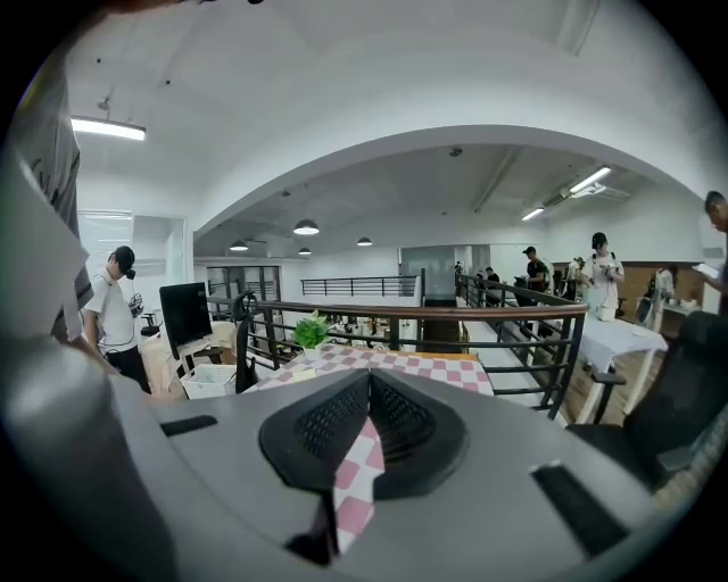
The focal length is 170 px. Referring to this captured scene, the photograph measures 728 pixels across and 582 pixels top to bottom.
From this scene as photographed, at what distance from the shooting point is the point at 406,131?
2.889 feet

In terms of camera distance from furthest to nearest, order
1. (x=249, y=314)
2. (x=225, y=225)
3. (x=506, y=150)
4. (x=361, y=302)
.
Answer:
(x=361, y=302)
(x=225, y=225)
(x=506, y=150)
(x=249, y=314)

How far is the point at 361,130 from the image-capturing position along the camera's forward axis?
3.248ft

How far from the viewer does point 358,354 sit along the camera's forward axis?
3.240 feet

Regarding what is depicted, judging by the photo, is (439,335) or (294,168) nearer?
(294,168)

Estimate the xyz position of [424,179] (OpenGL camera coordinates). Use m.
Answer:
(1.361, 2.668, -3.715)

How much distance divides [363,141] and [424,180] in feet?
11.543

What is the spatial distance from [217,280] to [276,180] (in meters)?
6.430

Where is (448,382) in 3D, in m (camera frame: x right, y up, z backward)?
(0.347, -0.418, -0.657)

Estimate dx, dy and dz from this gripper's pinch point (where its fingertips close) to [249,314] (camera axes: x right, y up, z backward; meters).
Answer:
(-0.707, -0.109, -0.791)

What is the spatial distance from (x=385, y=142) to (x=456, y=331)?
18.282 ft

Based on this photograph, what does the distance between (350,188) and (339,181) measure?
0.451m

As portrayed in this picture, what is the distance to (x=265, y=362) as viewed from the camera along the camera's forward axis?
79.06 inches

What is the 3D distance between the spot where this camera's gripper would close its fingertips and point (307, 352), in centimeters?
91.6

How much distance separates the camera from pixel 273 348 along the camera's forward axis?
5.266 ft

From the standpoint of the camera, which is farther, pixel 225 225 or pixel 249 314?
pixel 225 225

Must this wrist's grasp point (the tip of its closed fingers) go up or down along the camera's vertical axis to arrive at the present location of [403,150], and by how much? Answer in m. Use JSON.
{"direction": "up", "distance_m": 1.079}

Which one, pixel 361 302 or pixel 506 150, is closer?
pixel 506 150

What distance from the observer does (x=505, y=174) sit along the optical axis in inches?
106.91

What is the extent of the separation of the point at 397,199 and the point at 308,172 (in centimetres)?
421.8

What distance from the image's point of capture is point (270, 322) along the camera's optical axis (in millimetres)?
1615

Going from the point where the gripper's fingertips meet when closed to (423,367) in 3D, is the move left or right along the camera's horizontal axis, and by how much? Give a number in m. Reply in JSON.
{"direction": "right", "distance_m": 0.281}

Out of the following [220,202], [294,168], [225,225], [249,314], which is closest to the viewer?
[249,314]

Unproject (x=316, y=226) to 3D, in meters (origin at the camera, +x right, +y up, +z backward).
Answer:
(-1.090, 1.255, -3.365)

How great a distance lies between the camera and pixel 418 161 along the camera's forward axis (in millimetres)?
3053

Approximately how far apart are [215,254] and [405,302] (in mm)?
6952

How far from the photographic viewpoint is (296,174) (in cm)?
131.2
